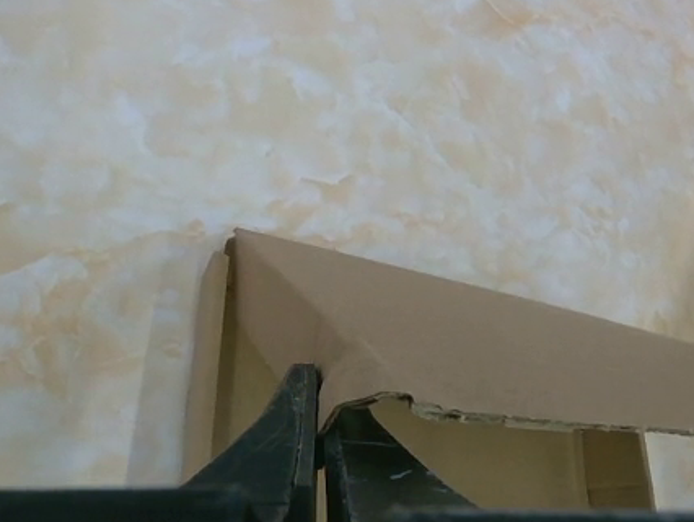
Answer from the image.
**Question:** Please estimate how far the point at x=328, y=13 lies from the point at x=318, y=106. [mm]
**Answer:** Best guess: 56mm.

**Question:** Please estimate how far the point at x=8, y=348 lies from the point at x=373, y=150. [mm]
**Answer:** Best guess: 186mm.

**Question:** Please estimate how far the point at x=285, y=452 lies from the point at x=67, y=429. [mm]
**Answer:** Best guess: 157mm.

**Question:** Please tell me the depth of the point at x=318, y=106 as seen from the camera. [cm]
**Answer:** It's about 31.0cm away.

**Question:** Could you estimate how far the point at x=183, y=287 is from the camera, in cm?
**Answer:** That's 25.1cm.

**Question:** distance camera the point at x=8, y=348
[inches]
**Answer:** It's roughly 8.5in from the lens.

